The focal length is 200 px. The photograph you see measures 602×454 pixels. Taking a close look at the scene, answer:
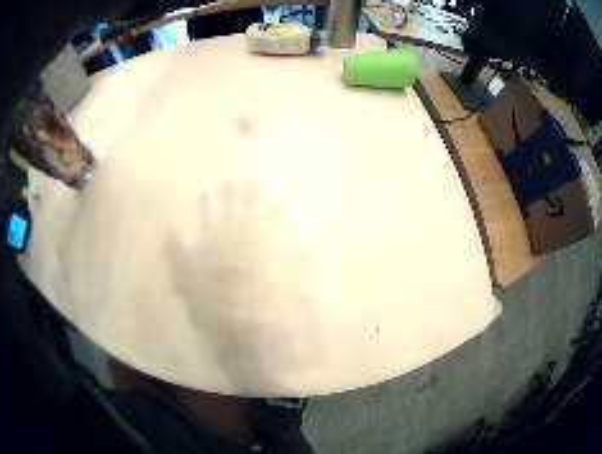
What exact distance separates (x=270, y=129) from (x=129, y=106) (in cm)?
35.7

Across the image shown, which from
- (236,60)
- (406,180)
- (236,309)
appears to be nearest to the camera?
(236,309)

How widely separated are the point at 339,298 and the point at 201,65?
0.54m

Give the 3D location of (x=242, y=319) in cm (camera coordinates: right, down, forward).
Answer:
(-6.5, 10.7, 21.9)

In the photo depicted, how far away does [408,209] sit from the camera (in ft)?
0.83

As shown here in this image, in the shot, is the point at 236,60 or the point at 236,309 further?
the point at 236,60

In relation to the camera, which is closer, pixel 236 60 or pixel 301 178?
pixel 301 178

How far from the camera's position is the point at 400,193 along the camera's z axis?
0.26 metres

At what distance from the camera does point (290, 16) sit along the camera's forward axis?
1.60m

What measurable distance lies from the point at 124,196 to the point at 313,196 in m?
0.30

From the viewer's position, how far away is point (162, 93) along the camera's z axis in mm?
303

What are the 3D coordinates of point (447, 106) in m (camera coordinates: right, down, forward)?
(0.366, -0.272, 0.351)

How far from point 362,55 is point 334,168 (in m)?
0.23

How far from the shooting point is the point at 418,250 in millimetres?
240

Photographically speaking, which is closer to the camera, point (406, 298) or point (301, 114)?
point (406, 298)

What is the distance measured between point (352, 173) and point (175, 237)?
0.838ft

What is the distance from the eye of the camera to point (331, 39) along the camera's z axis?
33.3 cm

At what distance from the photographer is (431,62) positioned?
407 mm

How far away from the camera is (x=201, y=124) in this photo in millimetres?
281

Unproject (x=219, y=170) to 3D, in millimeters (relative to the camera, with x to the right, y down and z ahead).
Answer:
(-118, -76, 262)

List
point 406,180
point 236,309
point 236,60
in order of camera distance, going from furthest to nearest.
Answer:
1. point 236,60
2. point 406,180
3. point 236,309

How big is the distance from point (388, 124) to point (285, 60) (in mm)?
271

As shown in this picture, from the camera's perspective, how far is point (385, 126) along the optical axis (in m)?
0.29
